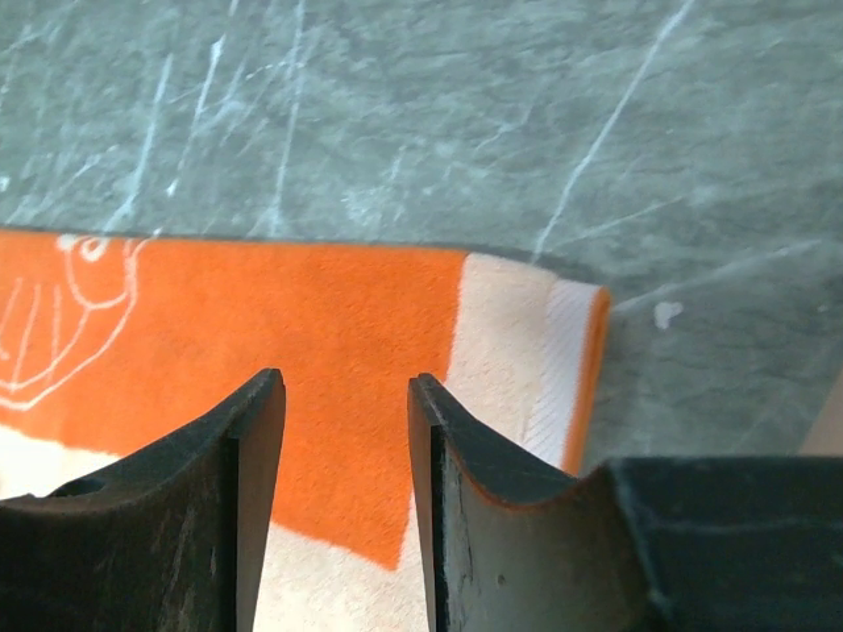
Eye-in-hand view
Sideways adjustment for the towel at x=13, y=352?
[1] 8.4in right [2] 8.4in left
2

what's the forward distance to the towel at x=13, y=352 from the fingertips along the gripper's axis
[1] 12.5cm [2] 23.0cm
1

